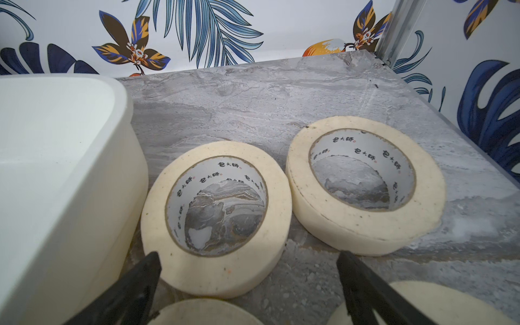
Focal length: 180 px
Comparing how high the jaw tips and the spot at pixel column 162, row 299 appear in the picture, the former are higher.
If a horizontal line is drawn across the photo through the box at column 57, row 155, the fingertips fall below it.
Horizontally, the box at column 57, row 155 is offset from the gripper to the left.
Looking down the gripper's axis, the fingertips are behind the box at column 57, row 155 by 148 millimeters.
